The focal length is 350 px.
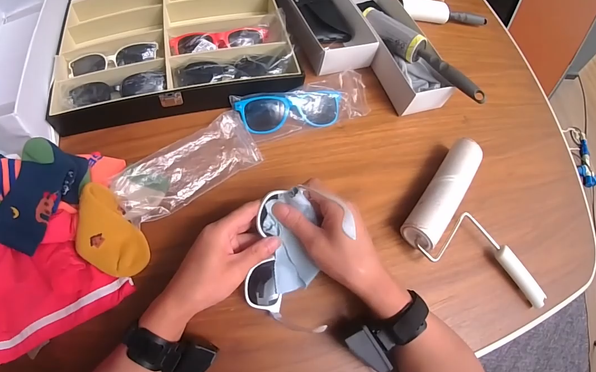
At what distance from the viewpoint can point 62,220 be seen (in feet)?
0.99

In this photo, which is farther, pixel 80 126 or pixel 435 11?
pixel 435 11

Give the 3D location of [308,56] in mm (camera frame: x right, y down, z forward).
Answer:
(21, -191, 490)

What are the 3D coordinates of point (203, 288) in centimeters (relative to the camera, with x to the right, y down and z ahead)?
(-8.4, 9.5, 29.7)

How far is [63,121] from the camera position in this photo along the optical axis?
381mm

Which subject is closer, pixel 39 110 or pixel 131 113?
pixel 39 110

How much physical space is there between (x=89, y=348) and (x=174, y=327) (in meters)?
0.15

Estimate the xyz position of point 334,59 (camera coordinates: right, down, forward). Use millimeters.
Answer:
(54, -170, 449)

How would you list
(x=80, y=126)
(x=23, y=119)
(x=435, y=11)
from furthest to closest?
1. (x=435, y=11)
2. (x=80, y=126)
3. (x=23, y=119)

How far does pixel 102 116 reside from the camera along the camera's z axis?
0.40 metres

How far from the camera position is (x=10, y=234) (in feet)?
0.83

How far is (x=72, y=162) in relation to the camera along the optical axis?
30.6 cm

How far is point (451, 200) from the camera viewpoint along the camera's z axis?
0.40 m

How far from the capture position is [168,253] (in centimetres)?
36.7

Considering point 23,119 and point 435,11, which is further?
point 435,11

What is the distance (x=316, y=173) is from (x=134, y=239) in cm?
23.0

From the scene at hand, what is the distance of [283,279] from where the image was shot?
14.49 inches

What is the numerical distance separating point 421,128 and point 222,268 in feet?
1.13

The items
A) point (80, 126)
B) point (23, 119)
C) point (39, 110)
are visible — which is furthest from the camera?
point (80, 126)

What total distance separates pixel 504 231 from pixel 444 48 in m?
0.33

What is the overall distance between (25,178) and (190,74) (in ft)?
0.81

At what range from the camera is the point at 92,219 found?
31.8 centimetres

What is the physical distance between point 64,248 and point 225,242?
0.19m
